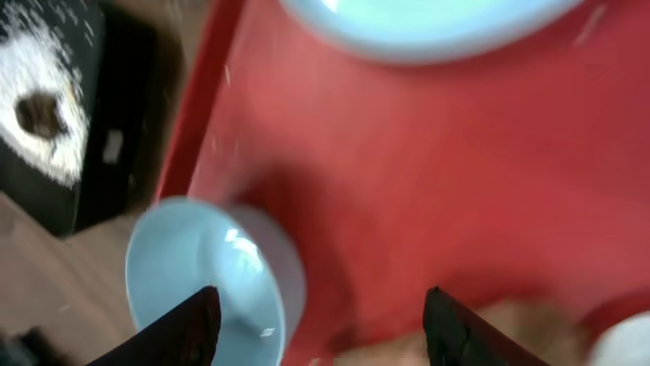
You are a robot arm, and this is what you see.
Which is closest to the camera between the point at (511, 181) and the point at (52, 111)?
The point at (511, 181)
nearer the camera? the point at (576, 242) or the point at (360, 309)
The point at (576, 242)
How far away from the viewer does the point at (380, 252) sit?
18.4 cm
